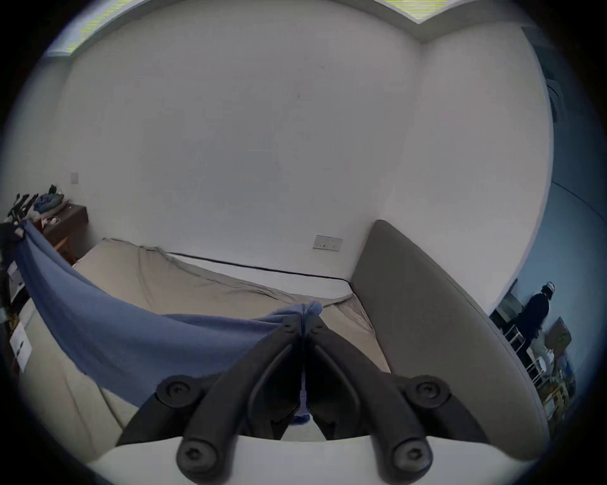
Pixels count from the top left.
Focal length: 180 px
What distance is there between the spot at pixel <367, 224> and the spot at pixel <363, 244> in cm? 14.7
What distance is there between the spot at pixel <291, 267> and the spot at pixel <209, 155> in cm? 84.9
What distance is there between the spot at pixel <439, 276> and the spot at pixel <253, 307> in cm? 85.4
When you look at this photo, can you tell me which of the two, the spot at pixel <209, 155> or the spot at pixel <187, 233>, is positioned farther away from the camera that took it? spot at pixel <187, 233>
What's the camera's distance to the spot at pixel <363, 244> in cm? 115.3
Camera-to-spot at pixel <367, 224> range in cm? 108.0
